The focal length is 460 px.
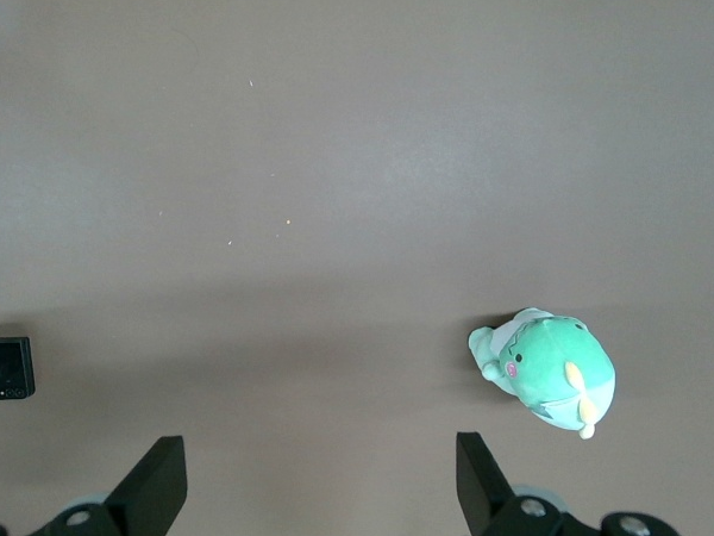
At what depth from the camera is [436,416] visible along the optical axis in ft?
2.057

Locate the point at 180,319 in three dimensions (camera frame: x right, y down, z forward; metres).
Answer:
(-0.238, 0.070, 0.614)

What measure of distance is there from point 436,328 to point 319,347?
157 mm

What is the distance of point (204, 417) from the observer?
2.067 ft

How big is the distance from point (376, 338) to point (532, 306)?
0.209 meters

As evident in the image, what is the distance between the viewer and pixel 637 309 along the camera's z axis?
60.7cm

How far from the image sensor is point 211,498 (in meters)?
0.645

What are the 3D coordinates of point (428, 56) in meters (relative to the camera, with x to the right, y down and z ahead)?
(0.089, -0.261, 0.572)

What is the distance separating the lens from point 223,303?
2.004 ft

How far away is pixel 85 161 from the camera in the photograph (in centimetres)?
59.0

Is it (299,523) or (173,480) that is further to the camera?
(299,523)

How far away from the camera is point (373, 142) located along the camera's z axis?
1.918 ft

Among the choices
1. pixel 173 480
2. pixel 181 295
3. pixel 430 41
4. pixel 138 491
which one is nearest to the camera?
pixel 138 491

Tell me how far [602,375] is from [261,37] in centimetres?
54.1

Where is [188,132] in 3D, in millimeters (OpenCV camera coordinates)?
(-215, -172, 585)

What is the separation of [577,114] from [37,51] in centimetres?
68.3

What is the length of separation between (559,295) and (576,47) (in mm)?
311

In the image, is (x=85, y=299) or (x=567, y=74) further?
(x=85, y=299)

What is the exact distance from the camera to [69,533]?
9.7 centimetres

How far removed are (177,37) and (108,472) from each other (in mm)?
596

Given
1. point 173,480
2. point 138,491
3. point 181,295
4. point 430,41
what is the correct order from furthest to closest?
point 181,295
point 430,41
point 173,480
point 138,491

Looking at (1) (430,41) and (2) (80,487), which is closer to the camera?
(1) (430,41)

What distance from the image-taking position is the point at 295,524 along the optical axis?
649mm
